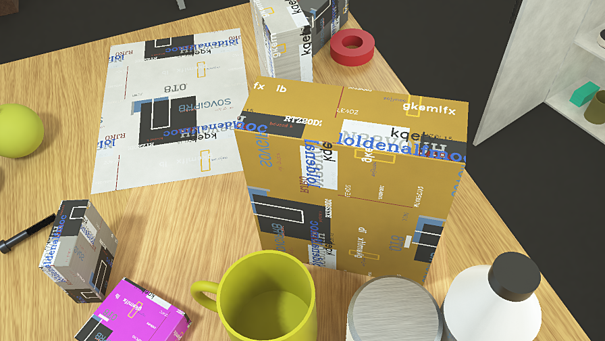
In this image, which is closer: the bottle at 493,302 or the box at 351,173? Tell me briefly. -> Going with the bottle.
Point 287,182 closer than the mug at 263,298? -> Yes
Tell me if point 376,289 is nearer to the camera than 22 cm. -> No
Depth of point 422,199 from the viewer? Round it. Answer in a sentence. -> I'd estimate 39 cm.
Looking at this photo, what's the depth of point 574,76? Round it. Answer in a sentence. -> That's 195 cm.
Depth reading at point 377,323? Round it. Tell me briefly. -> 38 cm or so.
